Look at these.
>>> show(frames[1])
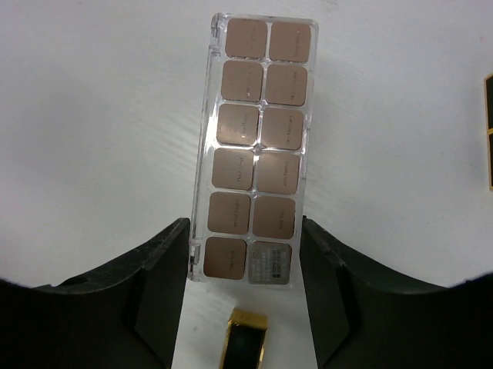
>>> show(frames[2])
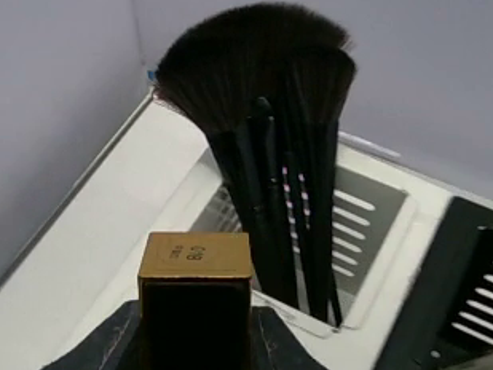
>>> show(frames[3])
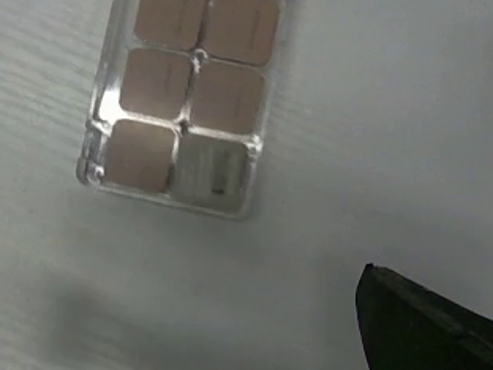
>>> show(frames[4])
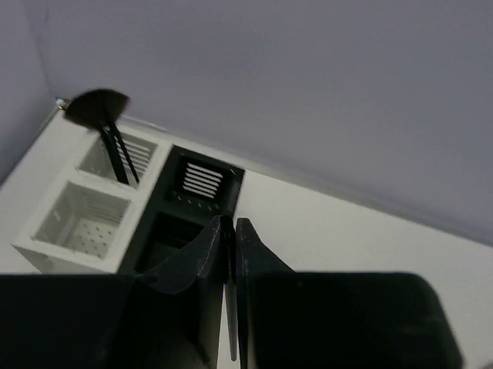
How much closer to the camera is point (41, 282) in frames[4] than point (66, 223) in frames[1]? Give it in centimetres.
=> 16.8 centimetres.
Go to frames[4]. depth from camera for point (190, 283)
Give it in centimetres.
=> About 7.2 centimetres.
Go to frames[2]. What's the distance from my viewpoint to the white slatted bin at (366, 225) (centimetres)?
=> About 30.1 centimetres.
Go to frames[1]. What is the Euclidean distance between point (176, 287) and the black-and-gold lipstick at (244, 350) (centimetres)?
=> About 7.5 centimetres.
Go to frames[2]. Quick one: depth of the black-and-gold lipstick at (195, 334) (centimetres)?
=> About 13.1 centimetres.
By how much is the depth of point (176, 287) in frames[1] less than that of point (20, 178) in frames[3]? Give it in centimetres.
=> 6.9 centimetres.
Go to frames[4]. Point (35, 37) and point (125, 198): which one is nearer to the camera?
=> Point (125, 198).
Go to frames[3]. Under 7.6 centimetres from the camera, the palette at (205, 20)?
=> No.
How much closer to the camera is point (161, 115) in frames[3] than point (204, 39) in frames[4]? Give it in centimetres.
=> 23.7 centimetres.
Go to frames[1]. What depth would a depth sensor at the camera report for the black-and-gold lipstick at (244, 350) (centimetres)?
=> About 16.4 centimetres.
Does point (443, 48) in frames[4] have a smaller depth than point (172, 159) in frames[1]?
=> No.
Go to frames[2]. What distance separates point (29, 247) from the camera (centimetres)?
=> About 41.3 centimetres.
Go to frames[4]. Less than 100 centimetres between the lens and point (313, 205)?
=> Yes.
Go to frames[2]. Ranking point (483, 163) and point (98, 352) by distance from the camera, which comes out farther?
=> Point (483, 163).
